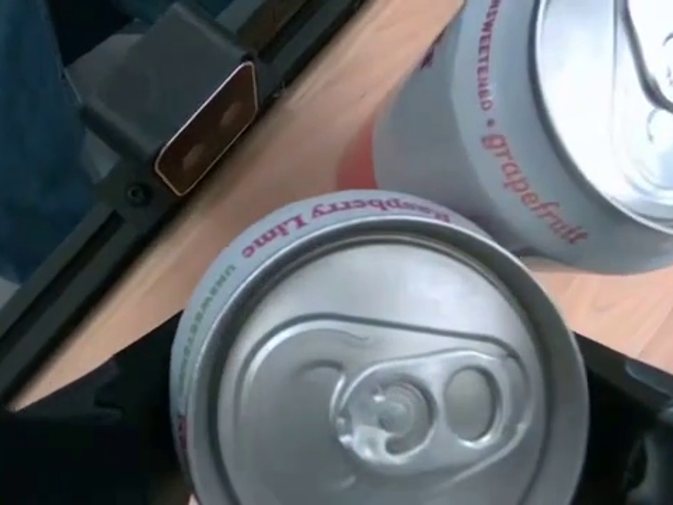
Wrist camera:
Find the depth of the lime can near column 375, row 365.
0.064 m.

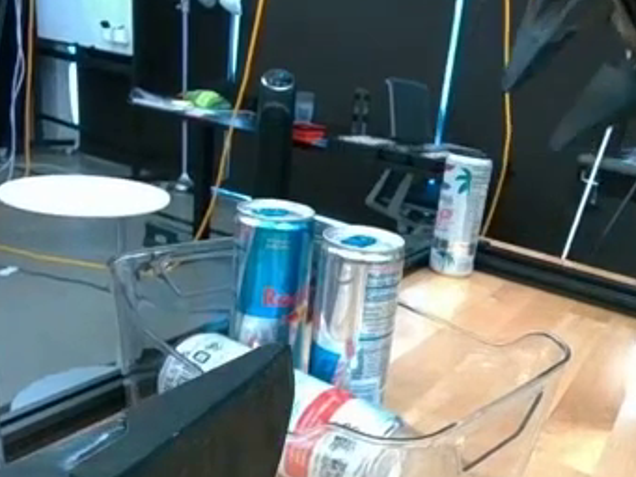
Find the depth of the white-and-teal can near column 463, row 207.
0.725 m.

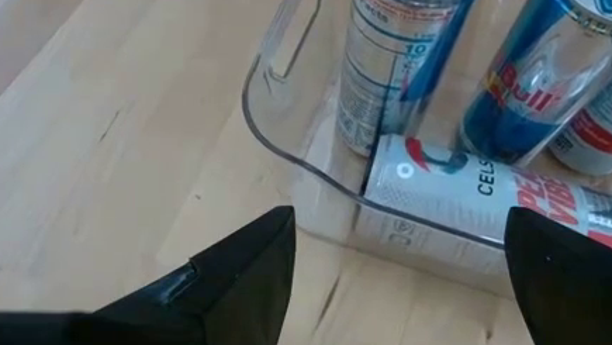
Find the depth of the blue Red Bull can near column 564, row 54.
0.191 m.

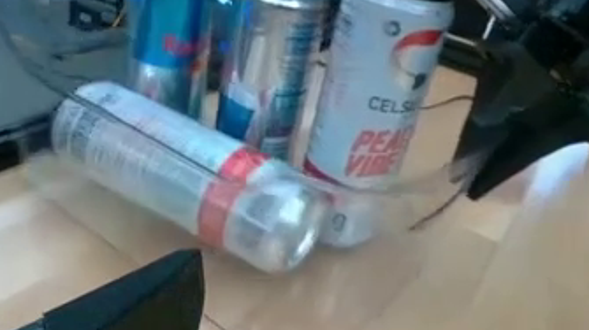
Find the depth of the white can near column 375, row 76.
0.295 m.

